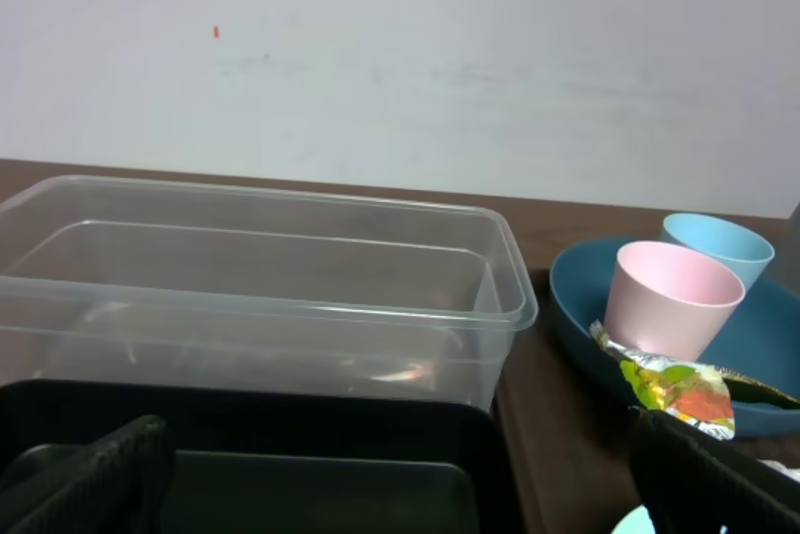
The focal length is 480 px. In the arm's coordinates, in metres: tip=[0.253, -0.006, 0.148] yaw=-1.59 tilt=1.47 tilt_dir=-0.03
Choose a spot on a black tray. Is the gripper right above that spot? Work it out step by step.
Black tray: at (310, 444)
Spot straight below the gripper: below the image
Offset right in the image ~ -0.035 m
Offset up in the image ~ 0.112 m
Image right, in the arm's axes = (cos(yaw), sin(yaw)) = (cos(-1.59), sin(-1.59)) = (-0.019, -1.000)
Image up, in the arm's axes = (-sin(yaw), cos(yaw)) = (1.000, -0.019)
Move = offset right * image right + offset up * image up = -0.035 * (-0.019, -1.000) + 0.112 * (1.000, -0.019) = (0.113, 0.033) m
New position = tip + move = (0.253, -0.006) + (0.113, 0.033) = (0.366, 0.027) m
Length of the move = sqrt(0.113**2 + 0.033**2) = 0.118 m
Lined up (within 0.02 m)? 0.118 >= 0.02, so no
